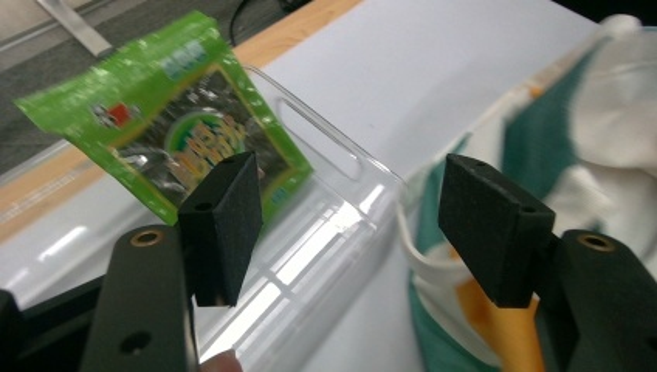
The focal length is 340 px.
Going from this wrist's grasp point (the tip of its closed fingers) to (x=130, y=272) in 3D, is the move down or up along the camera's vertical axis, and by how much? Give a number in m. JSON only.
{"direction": "down", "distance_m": 0.021}

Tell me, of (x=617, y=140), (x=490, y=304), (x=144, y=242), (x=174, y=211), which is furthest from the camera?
(x=617, y=140)

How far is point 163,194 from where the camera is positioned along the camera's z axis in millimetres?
210

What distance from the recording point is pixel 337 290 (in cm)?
25.3

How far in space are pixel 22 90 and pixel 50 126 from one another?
1.306m

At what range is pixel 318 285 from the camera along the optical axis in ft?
0.831

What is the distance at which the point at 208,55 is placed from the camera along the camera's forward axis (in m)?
0.210

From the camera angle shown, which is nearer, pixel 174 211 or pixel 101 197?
pixel 174 211

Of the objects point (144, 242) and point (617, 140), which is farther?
point (617, 140)

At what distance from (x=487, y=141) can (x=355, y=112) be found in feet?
0.449

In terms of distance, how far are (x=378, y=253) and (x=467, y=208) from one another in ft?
0.592

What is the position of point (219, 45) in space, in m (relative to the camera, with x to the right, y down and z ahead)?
(-0.069, -0.089, 0.212)

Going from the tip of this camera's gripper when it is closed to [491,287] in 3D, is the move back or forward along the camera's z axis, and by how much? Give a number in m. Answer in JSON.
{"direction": "back", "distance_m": 0.023}

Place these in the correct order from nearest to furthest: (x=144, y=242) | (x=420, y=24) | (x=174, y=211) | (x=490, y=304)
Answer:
(x=144, y=242), (x=490, y=304), (x=174, y=211), (x=420, y=24)

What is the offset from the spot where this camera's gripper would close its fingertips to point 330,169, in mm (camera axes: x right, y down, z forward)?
(-3, -10, 196)

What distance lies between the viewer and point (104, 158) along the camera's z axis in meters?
0.186

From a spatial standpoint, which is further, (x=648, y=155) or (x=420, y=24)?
(x=420, y=24)

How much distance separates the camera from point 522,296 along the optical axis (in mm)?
82

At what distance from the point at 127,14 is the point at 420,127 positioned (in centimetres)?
147.2

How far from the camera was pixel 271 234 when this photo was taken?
0.883 ft

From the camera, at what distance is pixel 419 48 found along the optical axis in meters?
0.395

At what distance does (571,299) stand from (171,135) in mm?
211

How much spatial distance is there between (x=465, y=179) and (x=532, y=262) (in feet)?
0.092

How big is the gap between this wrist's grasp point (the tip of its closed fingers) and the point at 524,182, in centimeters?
13.6

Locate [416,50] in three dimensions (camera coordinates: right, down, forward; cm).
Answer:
(10.2, -15.9, 39.2)

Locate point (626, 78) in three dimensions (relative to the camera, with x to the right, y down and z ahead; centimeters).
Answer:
(23.9, -8.6, 26.7)

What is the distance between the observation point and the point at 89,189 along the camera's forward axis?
274mm
